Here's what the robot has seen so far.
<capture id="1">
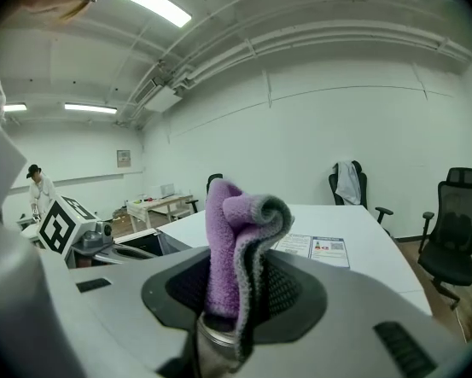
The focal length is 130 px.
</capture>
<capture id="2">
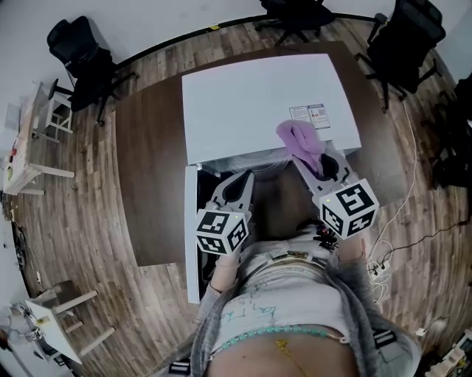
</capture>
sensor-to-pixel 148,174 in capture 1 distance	3.78 m.
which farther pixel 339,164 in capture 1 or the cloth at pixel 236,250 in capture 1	Pixel 339,164 in capture 1.
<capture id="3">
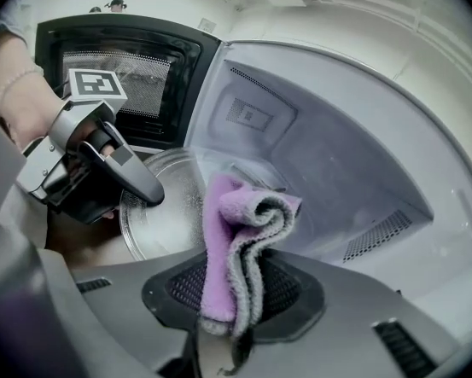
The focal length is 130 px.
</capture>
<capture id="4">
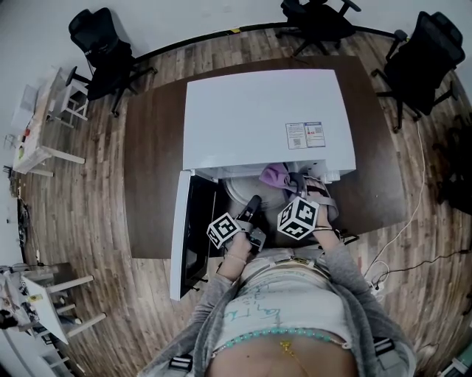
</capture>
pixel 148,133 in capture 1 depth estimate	3.60 m.
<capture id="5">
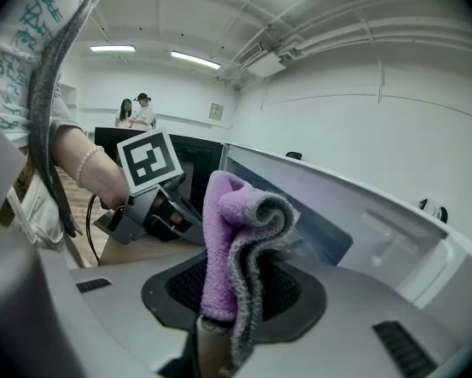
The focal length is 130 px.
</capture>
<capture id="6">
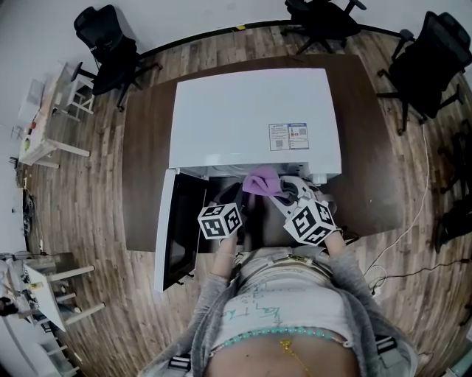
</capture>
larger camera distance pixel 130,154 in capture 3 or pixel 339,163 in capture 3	Pixel 339,163 in capture 3.
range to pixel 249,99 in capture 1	1.82 m.
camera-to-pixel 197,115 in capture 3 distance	0.22 m.
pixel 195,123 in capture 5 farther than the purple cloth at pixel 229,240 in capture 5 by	4.06 m.
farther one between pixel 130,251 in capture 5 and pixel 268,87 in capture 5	Pixel 268,87 in capture 5.
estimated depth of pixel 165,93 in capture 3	0.18 m.
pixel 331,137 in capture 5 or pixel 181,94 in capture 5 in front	Pixel 331,137 in capture 5.
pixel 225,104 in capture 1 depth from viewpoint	2.05 m.
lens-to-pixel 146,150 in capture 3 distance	0.24 m.
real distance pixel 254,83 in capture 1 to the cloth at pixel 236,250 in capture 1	2.42 m.
